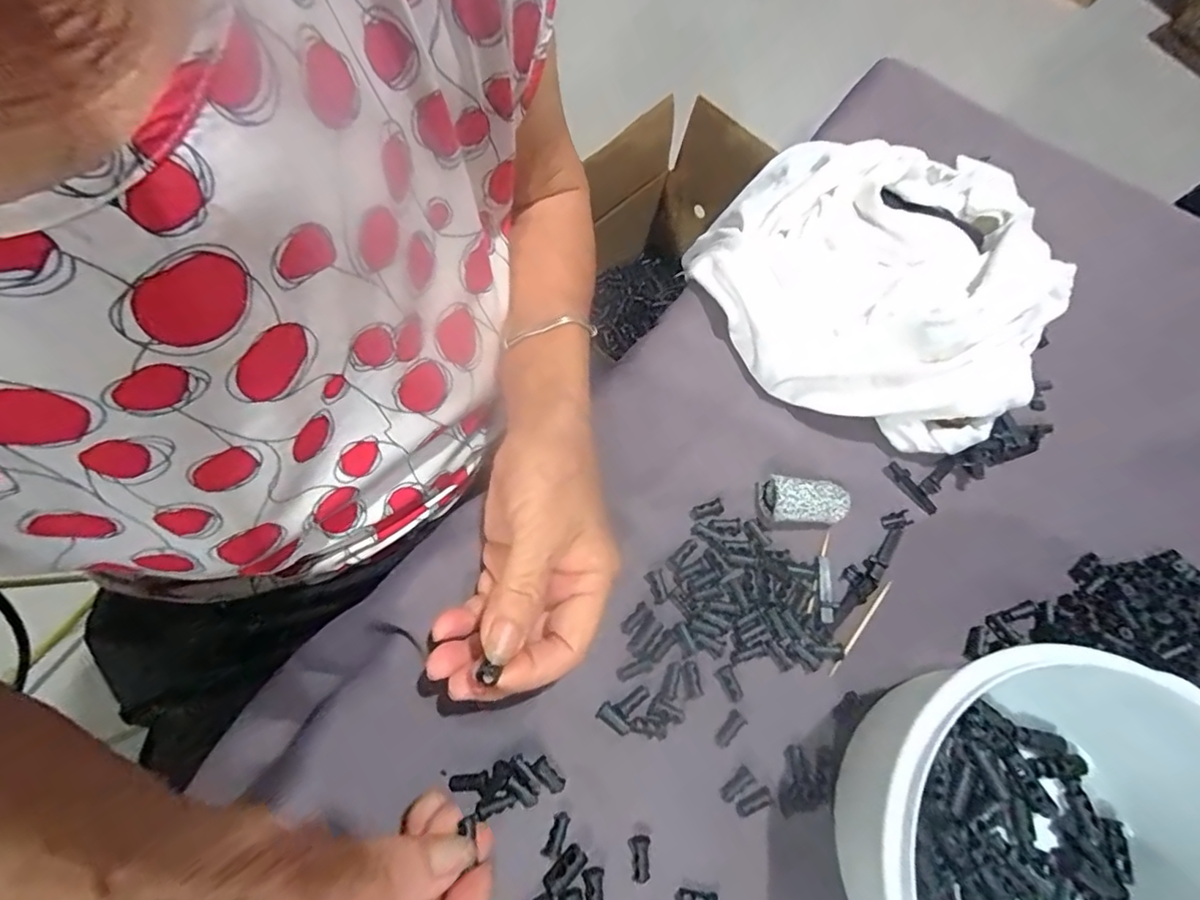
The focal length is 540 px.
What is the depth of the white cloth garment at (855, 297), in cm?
34.0
